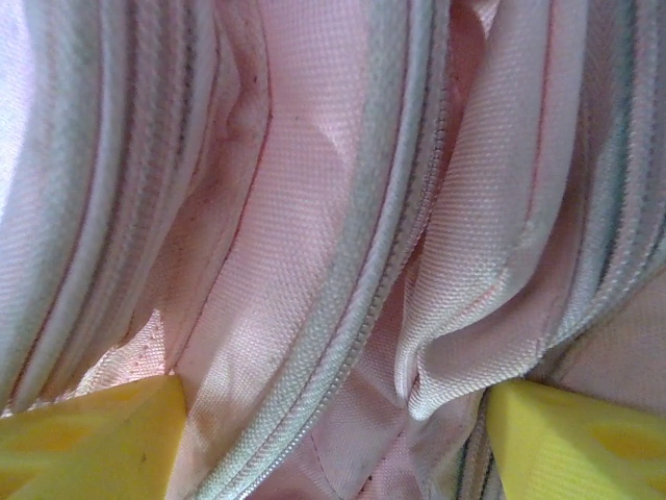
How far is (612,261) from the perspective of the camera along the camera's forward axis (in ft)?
0.226

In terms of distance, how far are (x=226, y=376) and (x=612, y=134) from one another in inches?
3.29

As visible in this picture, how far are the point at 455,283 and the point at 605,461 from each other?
33 mm

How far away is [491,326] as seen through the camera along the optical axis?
0.257ft

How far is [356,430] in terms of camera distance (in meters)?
0.097

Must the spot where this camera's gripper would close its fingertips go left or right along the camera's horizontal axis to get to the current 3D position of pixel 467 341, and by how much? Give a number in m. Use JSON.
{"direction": "right", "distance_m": 0.025}

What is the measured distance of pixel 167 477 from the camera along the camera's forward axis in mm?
86

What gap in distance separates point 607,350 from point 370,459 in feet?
0.190

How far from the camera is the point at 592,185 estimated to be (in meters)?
0.068

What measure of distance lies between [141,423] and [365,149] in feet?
0.209

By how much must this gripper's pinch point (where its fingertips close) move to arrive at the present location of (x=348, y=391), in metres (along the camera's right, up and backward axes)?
(0.003, 0.001, -0.002)

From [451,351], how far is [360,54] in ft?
0.185

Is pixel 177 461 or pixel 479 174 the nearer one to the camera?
pixel 479 174

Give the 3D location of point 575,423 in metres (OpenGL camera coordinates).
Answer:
(0.042, -0.030, -0.069)

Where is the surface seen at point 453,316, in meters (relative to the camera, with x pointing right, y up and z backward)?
(0.022, -0.012, -0.074)

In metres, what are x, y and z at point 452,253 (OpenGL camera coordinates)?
(0.021, -0.001, -0.071)

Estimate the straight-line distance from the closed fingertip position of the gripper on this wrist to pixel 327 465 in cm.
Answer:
2.2

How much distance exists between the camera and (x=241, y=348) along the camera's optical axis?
0.083 m

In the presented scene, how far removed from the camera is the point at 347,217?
2.70 inches

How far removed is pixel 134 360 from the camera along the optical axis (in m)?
0.098

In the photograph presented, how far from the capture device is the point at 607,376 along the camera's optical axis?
79mm

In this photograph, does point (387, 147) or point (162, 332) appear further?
point (162, 332)

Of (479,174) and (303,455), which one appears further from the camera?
(303,455)
